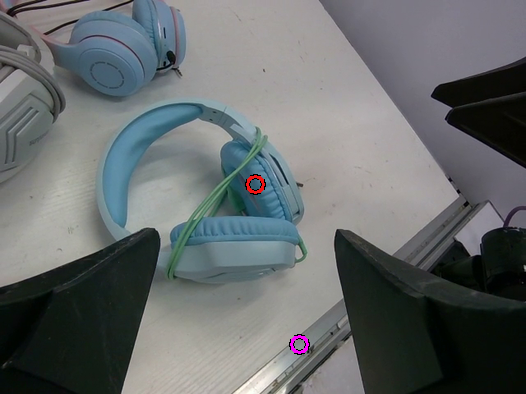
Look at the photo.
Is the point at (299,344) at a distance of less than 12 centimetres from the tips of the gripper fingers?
nope
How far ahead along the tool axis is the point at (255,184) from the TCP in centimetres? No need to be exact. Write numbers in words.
thirteen centimetres
